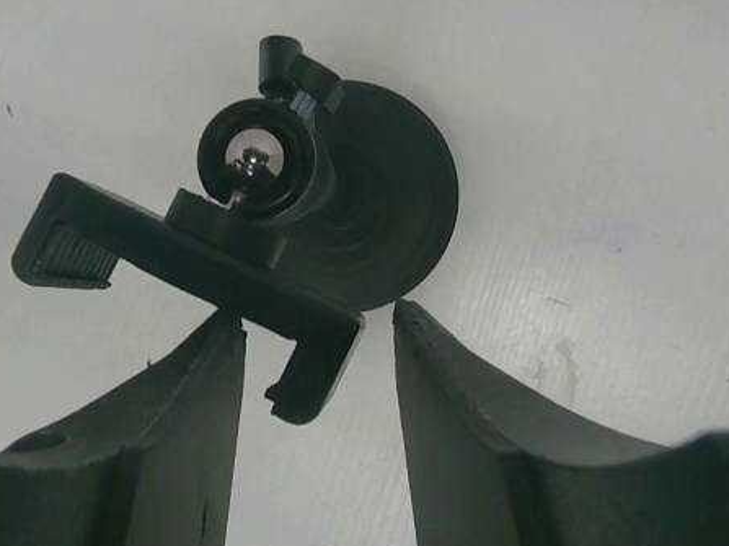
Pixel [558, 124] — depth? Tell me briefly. That's 0.304 m.
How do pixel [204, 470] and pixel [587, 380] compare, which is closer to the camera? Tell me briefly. Pixel [204, 470].
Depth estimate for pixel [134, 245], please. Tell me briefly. About 0.127 m.
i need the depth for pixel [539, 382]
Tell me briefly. 0.311 m or so.
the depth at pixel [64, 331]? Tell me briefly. Looks like 0.327 m.
